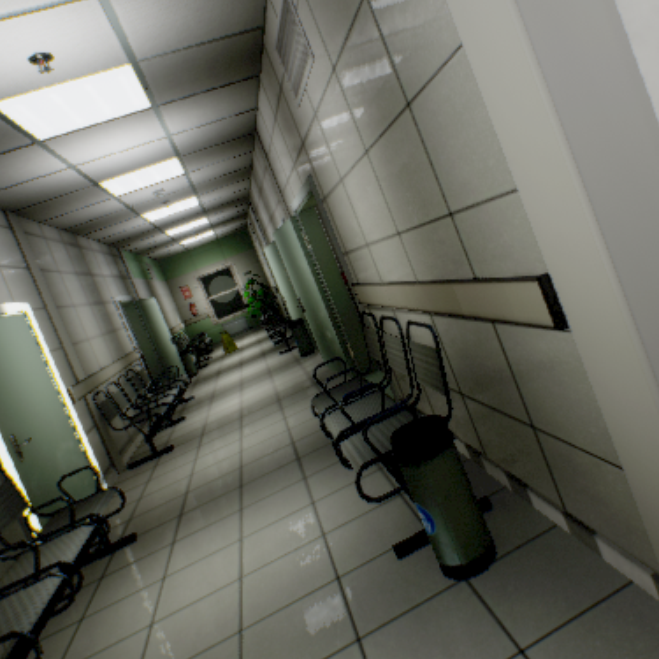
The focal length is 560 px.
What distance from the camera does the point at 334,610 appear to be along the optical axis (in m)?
2.71

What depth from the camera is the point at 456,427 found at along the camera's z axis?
3627 millimetres

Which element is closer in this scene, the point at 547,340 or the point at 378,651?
the point at 547,340

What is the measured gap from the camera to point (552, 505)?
252cm

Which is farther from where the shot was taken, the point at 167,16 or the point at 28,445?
the point at 28,445

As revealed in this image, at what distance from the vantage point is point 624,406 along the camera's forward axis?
1596mm

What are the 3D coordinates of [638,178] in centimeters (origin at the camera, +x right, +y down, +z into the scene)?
(82, -40, 138)

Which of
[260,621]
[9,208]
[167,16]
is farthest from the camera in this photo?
[9,208]

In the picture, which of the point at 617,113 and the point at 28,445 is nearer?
the point at 617,113

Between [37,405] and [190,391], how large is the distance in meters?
5.95

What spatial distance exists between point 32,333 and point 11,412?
1307mm

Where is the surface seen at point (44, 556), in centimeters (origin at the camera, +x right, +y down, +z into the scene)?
(-164, 129, 364)

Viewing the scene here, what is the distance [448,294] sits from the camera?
101 inches

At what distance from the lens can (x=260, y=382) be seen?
9238 mm

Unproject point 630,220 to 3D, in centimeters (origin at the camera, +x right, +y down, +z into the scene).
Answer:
(79, -29, 138)

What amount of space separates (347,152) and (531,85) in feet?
7.02

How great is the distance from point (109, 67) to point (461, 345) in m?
3.14

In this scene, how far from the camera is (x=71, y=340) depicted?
7.23 m

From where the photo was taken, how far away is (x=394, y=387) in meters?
4.96

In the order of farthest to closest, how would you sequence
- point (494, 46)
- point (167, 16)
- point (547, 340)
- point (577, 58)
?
point (167, 16), point (547, 340), point (494, 46), point (577, 58)

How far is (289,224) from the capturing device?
259 inches

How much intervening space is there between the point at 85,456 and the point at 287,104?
4.16 m

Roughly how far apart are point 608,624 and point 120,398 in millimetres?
7112
